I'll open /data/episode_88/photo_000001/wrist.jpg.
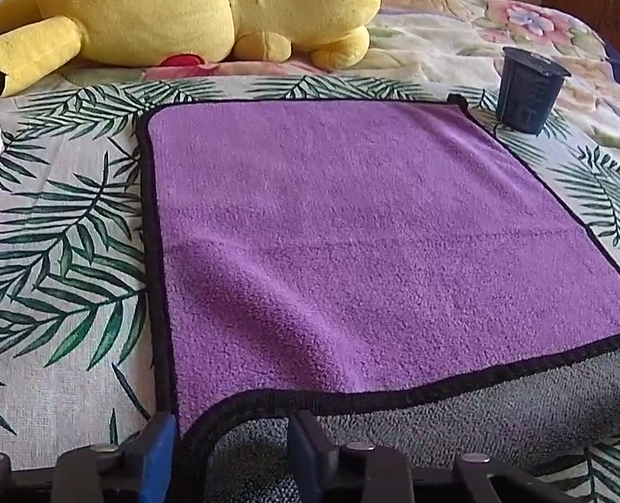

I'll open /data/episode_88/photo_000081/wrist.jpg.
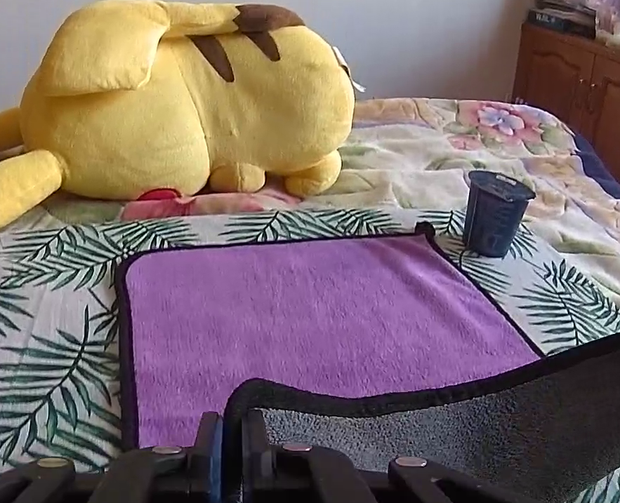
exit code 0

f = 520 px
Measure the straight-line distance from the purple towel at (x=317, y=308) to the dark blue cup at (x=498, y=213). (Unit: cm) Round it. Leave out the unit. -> 21
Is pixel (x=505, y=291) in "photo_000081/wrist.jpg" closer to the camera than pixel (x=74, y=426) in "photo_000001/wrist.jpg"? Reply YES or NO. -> NO.
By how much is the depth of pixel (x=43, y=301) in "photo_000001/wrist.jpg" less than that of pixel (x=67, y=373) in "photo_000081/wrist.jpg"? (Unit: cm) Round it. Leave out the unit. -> 7
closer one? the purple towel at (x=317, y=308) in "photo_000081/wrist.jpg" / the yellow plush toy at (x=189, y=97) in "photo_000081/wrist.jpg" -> purple towel
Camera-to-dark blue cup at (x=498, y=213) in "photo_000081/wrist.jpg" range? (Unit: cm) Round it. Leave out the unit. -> 46
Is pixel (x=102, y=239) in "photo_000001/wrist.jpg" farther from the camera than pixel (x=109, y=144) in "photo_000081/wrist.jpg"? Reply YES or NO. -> NO.
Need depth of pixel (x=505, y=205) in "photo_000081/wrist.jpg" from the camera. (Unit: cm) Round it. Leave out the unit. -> 45
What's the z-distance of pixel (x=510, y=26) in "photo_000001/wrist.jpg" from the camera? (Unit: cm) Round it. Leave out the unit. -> 83
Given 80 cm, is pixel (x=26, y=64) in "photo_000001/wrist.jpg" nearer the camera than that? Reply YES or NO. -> YES.
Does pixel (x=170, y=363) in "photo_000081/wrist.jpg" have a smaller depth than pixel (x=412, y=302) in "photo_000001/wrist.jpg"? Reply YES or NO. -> NO.
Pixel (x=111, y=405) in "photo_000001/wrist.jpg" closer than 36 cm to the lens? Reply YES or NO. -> YES.
